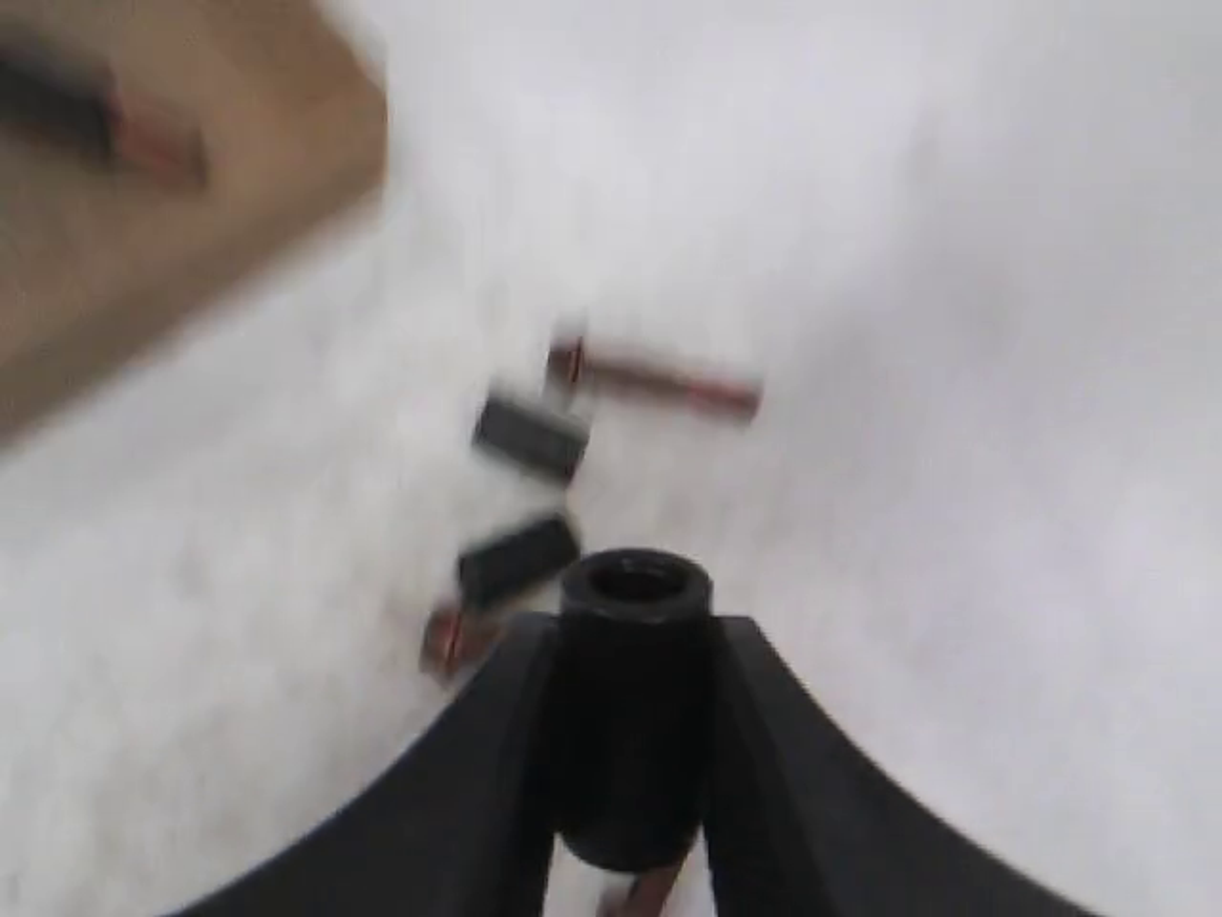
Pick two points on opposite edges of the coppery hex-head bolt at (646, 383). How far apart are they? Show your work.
Physical size ≈ 6.9 cm
Opposite edges: (548, 356), (754, 413)
Size in pixels = sqrt((754 - 548)^2 + (413 - 356)^2) = 214 px
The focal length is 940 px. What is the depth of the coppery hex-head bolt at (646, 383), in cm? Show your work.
Distance from the camera = focal length * physical size / size in pixels = 940 * 6.9 / 214 = 30.3 cm
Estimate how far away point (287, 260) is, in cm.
28.2
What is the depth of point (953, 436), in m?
0.317
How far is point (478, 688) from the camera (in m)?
0.094
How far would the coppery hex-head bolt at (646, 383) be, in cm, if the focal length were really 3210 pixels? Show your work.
Distance from the camera = focal length * physical size / size in pixels = 3210 * 6.9 / 214 = 103.5 cm
